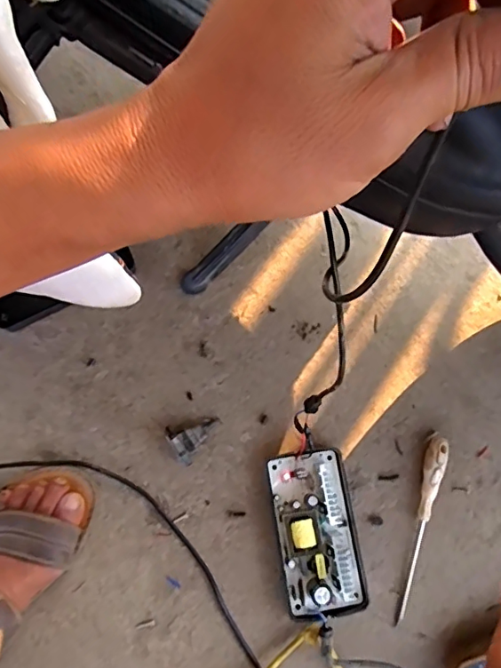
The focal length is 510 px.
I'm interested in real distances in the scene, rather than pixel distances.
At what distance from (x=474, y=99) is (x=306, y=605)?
21.06 inches

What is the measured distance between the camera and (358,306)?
2.133 feet

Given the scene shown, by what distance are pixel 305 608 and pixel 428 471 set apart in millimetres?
202

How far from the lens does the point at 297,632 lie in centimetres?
55.0

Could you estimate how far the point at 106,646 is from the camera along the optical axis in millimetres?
537

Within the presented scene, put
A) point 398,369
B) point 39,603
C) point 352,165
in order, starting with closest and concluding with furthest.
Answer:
point 352,165, point 39,603, point 398,369

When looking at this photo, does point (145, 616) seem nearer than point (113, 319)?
Yes

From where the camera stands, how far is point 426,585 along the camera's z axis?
570 mm

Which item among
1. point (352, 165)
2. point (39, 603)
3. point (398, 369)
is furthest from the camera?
point (398, 369)

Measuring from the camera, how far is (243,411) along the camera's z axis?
607 mm

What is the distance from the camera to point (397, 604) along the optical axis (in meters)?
0.565

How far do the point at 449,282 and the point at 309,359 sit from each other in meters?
0.209

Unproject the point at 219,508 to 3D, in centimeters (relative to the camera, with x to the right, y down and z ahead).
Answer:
(-3.5, 19.7, 57.9)

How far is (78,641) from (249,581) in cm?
18.7

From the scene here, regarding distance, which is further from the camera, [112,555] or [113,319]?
[113,319]

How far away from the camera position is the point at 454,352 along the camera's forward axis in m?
0.636

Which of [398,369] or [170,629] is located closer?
[170,629]

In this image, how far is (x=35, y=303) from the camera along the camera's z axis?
1.931ft

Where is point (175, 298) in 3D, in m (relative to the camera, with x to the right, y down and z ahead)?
(-0.092, -0.043, 0.631)

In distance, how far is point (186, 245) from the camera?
647 millimetres

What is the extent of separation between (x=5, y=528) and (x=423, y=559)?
0.448m

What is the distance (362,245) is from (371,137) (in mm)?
541

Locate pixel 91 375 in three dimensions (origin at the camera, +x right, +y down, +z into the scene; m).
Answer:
(-0.188, 0.049, 0.606)
